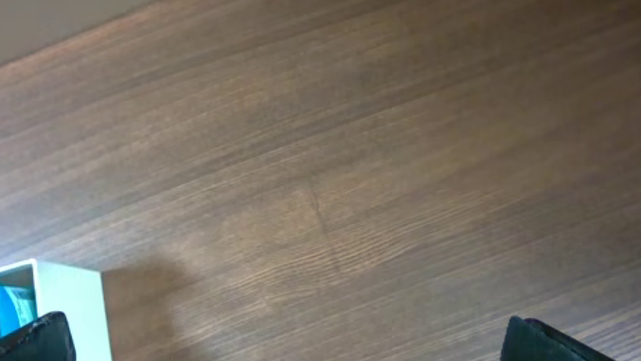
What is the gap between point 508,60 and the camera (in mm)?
481

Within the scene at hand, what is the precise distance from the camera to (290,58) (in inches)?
19.51

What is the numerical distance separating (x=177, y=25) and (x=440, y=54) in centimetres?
30.3

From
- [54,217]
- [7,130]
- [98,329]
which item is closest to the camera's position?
[98,329]

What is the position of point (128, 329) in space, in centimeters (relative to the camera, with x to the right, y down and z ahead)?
(-18.1, 14.1, 41.6)

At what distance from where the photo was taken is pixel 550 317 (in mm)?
403

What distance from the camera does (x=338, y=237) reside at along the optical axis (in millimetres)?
433

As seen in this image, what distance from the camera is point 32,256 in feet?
1.45

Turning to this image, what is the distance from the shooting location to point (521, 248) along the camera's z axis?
422mm

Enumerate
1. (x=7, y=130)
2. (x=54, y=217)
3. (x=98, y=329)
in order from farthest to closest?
(x=7, y=130) → (x=54, y=217) → (x=98, y=329)

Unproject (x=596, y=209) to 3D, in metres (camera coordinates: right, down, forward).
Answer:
(0.256, 0.027, 0.430)

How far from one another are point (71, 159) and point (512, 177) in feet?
1.50

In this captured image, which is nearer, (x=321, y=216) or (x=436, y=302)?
(x=436, y=302)

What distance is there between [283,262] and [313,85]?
7.52 inches

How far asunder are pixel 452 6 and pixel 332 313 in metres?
0.36

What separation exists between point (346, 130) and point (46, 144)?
1.083 feet

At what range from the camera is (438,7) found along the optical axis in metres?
0.51

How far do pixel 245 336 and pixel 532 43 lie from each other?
1.377 feet

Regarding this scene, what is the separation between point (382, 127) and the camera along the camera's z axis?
18.30 inches

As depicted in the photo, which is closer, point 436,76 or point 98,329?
point 98,329

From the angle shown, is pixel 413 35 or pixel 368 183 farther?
pixel 413 35

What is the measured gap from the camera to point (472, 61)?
1.583ft

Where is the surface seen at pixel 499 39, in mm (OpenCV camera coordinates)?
(192, -152, 489)
